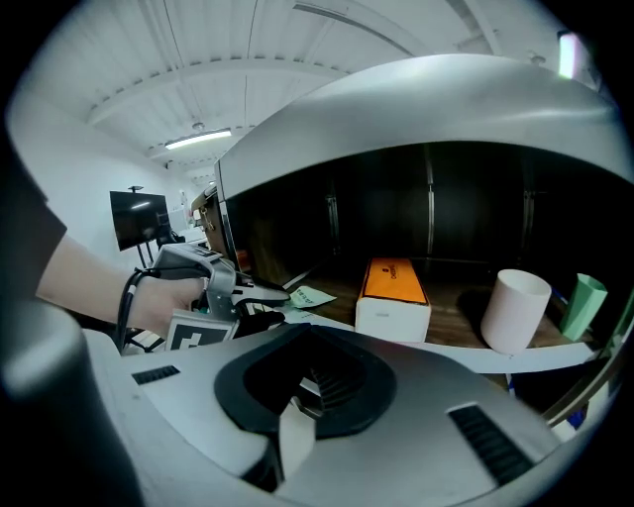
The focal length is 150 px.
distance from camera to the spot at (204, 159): 3138 mm
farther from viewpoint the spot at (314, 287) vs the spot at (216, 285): the spot at (314, 287)
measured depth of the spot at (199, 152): 2728 mm
